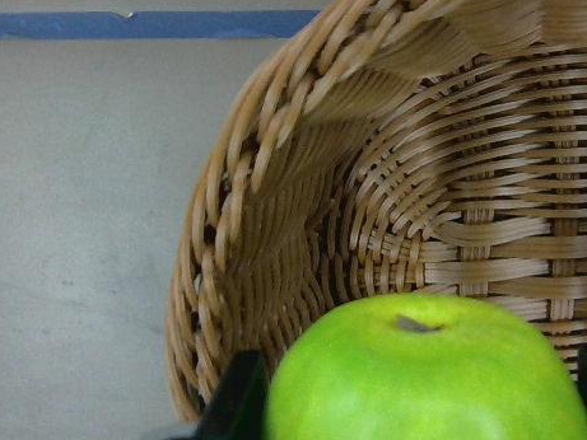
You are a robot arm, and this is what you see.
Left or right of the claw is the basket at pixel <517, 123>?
Right

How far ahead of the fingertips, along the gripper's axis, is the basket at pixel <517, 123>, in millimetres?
54 millimetres

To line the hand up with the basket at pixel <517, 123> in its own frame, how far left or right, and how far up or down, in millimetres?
Right 38 millimetres, up 63 millimetres

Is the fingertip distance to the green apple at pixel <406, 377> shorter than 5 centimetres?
Yes

